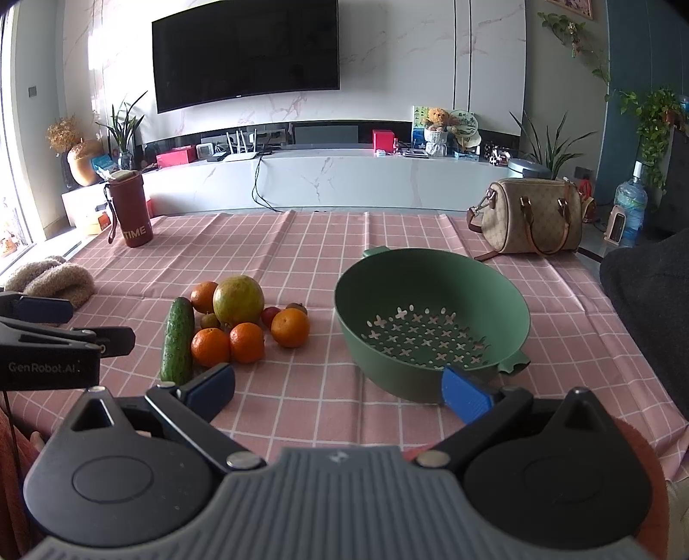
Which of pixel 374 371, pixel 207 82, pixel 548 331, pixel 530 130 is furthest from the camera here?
pixel 530 130

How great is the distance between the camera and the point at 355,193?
177.6 cm

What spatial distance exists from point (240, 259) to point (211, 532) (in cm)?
52.0

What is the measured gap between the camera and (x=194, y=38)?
1.348 meters

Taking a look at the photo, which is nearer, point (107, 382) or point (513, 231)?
point (107, 382)

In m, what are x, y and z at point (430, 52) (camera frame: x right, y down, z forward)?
(0.536, -1.399, 1.467)

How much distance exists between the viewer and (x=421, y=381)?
9.19 inches

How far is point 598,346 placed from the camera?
326 mm

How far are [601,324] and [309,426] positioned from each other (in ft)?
1.412

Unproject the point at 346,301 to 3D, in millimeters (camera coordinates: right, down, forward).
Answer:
(7, 12, 327)

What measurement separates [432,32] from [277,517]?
6.984ft

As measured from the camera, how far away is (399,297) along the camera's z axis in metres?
0.393

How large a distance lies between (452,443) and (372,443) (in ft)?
0.720

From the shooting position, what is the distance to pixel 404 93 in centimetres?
163.9

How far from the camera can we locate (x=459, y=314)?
0.375 metres

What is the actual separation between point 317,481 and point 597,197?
107.38 inches

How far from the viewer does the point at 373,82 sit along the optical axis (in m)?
1.609

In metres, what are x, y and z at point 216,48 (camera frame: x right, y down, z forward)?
(-0.727, -1.421, 1.400)

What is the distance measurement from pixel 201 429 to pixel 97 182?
2599mm

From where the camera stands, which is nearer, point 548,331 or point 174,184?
point 548,331

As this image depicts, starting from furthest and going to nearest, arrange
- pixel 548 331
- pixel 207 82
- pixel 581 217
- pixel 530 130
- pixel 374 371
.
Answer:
pixel 530 130 → pixel 207 82 → pixel 581 217 → pixel 548 331 → pixel 374 371

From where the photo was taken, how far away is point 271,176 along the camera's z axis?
68.46 inches
